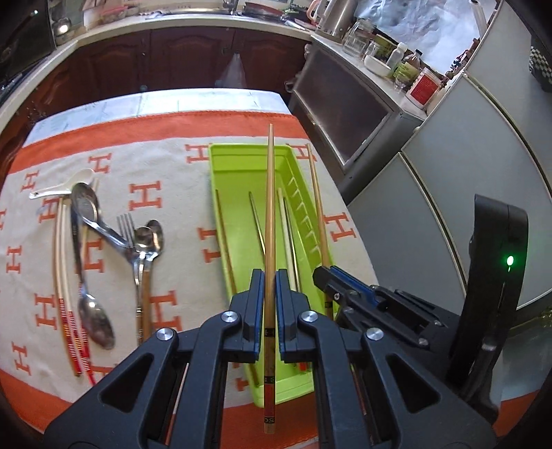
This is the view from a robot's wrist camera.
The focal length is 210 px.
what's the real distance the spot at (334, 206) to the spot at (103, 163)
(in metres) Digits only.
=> 0.373
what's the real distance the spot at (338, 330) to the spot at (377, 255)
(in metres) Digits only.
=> 0.680
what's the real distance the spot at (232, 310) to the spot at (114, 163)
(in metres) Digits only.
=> 0.303
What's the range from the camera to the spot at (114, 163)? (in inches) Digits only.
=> 9.9
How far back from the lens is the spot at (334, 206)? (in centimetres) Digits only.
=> 32.2
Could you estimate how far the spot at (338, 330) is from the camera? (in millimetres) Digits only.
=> 70
